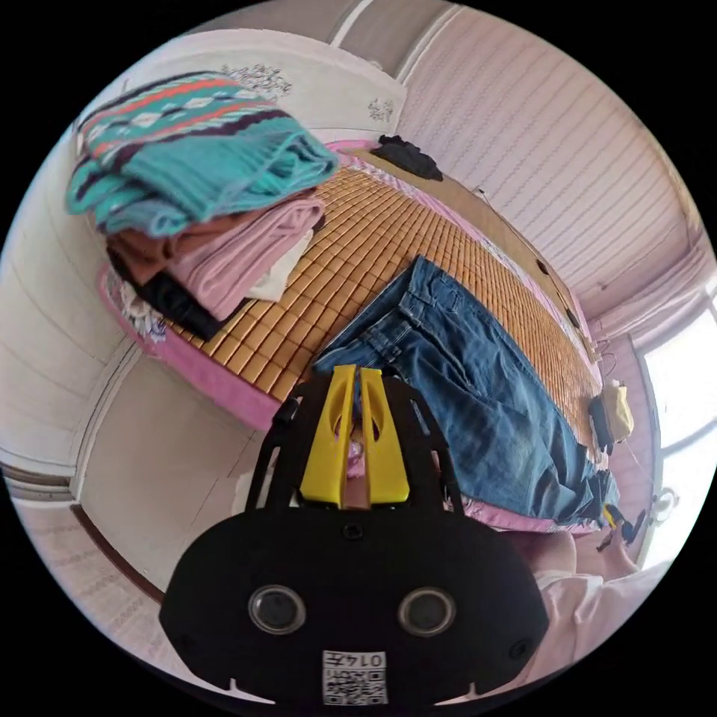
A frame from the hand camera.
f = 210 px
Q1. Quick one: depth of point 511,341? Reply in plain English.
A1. Roughly 42.2 cm.

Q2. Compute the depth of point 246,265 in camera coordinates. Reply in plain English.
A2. 19.5 cm from the camera.

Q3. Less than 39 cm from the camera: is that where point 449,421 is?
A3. Yes

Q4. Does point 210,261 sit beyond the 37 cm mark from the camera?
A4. No

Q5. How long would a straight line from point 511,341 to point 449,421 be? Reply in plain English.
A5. 29.8 cm

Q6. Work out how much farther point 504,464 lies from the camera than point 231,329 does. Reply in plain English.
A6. by 5.4 cm

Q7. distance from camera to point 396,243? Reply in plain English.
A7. Somewhere near 41.9 cm.

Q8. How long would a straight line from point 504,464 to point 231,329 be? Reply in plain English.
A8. approx 46.9 cm

